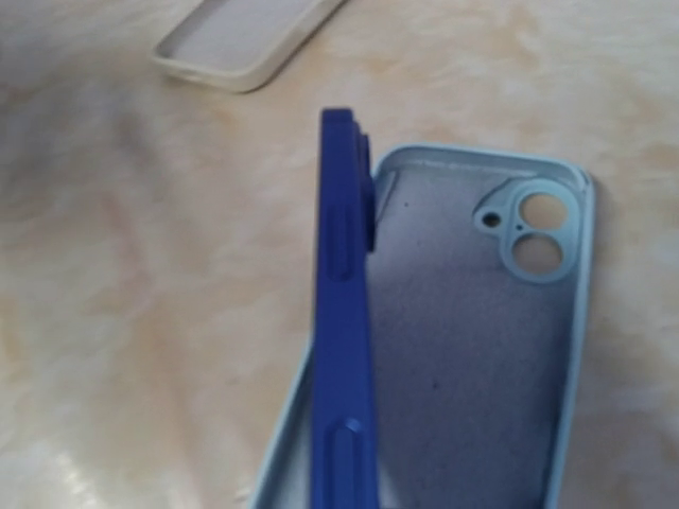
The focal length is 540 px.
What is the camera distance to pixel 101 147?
0.245 meters

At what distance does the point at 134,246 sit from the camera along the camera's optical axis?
0.207m

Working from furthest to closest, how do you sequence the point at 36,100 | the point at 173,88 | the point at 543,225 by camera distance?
the point at 36,100 → the point at 173,88 → the point at 543,225

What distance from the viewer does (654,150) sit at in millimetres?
181

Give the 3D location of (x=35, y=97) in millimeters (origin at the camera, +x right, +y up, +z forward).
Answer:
(-176, 93, 288)

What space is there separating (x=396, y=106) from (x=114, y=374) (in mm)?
150

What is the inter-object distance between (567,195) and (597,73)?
70mm

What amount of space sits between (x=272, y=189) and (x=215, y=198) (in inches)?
0.92

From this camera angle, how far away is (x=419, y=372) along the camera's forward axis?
0.156 meters

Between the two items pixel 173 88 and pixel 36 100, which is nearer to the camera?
pixel 173 88

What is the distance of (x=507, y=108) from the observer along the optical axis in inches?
8.10

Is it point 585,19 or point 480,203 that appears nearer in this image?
point 480,203

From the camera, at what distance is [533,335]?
15.4 cm

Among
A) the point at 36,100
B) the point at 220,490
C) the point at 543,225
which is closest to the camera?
the point at 220,490

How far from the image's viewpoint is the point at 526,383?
147 millimetres

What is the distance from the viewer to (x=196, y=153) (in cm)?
22.8

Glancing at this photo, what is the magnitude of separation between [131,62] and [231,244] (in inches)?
6.07

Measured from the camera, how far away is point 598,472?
130 millimetres

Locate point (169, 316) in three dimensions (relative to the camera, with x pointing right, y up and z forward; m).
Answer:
(-0.058, -0.022, 0.185)

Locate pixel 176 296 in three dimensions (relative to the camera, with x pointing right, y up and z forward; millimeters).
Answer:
(-56, -15, 189)

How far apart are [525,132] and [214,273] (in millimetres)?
128

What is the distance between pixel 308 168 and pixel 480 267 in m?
0.079

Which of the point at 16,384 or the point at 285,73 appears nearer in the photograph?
the point at 16,384
